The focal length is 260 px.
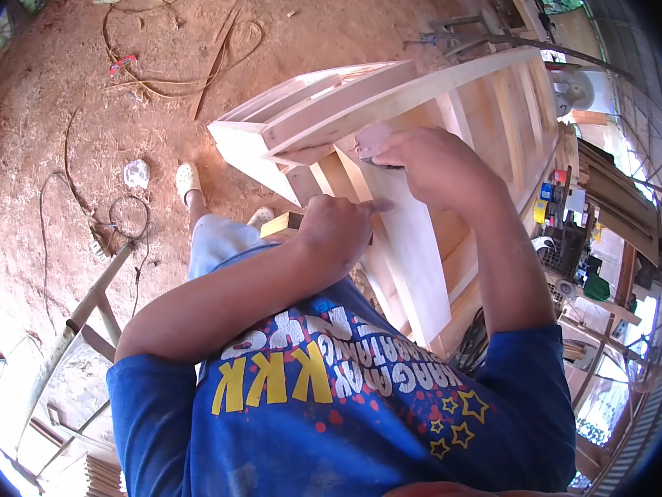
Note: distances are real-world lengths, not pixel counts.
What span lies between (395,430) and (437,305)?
443 millimetres

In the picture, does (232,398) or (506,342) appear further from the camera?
(506,342)

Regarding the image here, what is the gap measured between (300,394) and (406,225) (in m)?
0.324

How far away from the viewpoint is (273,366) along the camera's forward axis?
19.8 centimetres

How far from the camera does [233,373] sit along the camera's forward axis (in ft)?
0.619

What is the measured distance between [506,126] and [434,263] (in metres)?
0.663

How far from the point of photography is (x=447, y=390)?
0.171 metres

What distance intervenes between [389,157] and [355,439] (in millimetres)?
291

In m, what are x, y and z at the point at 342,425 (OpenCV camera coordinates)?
(0.010, 0.125, 0.147)

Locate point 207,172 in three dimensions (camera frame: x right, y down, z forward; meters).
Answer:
(-0.587, -0.361, 1.078)

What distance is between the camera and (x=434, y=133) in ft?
0.773

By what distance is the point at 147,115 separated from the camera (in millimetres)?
846

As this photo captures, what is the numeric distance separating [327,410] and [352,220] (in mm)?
203

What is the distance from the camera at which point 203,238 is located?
0.528m

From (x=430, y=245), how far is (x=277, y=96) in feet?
2.970

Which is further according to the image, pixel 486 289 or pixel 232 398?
pixel 486 289

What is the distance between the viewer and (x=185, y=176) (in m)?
0.982

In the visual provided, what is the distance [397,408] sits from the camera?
0.161 m

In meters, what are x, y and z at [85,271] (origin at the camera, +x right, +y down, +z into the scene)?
(-1.233, 0.129, 0.823)

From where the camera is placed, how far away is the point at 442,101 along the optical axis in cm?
48.1
